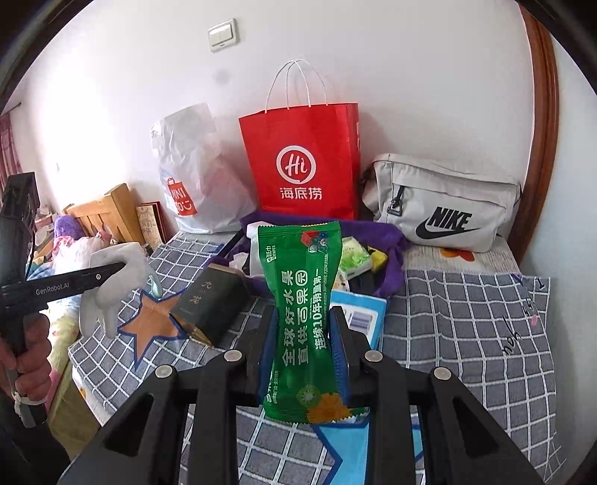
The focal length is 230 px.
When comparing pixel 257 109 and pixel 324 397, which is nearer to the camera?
pixel 324 397

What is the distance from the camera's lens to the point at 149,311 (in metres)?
0.386

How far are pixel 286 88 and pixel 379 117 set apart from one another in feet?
0.743

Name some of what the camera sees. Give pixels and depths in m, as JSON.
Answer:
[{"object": "green packet", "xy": [302, 306], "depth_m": 0.117}]

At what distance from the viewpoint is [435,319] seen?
0.299 metres

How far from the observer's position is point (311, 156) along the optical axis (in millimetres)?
428

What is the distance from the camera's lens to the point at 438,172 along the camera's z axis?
0.366 metres

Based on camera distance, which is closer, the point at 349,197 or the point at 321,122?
the point at 321,122

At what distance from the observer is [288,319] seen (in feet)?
0.378

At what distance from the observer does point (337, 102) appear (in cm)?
44.1

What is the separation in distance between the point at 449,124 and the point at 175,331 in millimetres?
716

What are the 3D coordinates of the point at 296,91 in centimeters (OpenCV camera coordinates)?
(-1.6, -38.3, 44.2)

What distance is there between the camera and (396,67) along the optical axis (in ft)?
1.137

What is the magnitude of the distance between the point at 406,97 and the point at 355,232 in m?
0.337

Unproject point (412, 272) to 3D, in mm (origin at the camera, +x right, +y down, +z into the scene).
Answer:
(199, 35, 389)

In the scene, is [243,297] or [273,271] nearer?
[273,271]

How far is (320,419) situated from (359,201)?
472 millimetres

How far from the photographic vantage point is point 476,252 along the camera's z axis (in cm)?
40.8
